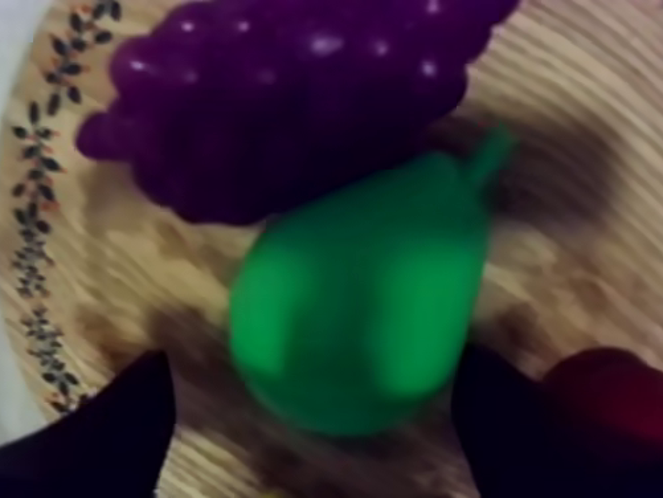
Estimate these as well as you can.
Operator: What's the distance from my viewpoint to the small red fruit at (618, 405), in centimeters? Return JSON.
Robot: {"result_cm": 13.3}
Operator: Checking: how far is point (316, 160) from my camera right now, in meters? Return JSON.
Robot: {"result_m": 0.125}
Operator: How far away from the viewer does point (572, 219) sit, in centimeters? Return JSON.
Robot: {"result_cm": 16.0}
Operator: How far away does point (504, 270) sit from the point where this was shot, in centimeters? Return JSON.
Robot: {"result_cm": 16.8}
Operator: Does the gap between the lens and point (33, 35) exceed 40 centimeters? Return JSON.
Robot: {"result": false}
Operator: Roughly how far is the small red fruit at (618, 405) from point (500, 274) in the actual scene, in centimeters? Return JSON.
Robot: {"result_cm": 6.1}
